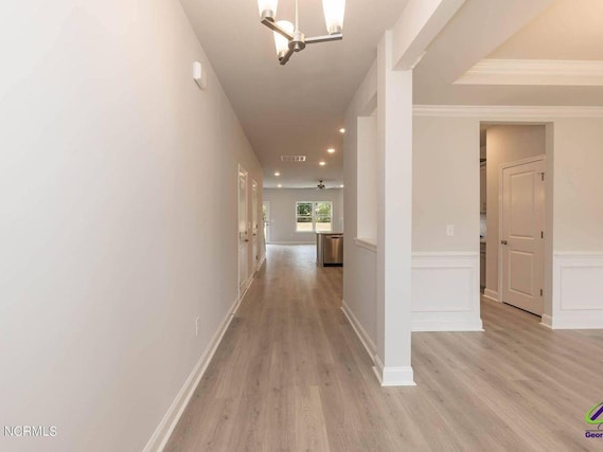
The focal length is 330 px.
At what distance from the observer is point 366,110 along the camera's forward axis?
3346 millimetres

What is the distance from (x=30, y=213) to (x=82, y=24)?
69 centimetres

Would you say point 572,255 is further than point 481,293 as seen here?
No

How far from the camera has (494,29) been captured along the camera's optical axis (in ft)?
7.15

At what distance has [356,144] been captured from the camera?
362cm

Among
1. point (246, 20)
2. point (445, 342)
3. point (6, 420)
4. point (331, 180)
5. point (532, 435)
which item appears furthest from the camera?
point (331, 180)

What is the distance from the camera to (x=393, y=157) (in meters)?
2.41

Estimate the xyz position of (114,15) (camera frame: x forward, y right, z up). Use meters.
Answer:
(1.33, -0.75, 0.85)

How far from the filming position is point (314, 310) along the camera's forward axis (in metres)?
4.34

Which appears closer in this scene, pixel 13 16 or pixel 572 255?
pixel 13 16

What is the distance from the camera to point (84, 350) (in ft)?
3.68

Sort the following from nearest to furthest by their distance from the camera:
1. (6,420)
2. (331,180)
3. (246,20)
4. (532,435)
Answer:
(6,420) → (532,435) → (246,20) → (331,180)

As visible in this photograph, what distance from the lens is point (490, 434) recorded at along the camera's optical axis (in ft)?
6.00

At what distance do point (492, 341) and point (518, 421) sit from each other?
1449 mm

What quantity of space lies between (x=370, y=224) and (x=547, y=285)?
214cm

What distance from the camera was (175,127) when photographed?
2046 millimetres

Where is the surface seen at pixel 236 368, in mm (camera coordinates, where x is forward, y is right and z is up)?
(2636, -517, -1144)

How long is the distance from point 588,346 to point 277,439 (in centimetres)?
315

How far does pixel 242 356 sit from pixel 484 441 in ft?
6.14

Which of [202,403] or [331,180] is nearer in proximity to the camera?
[202,403]

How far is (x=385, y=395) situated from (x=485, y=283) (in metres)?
3.65

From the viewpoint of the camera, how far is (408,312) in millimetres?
2419

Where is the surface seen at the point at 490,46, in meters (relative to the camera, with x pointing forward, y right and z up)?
(2.39, 1.37, 1.31)
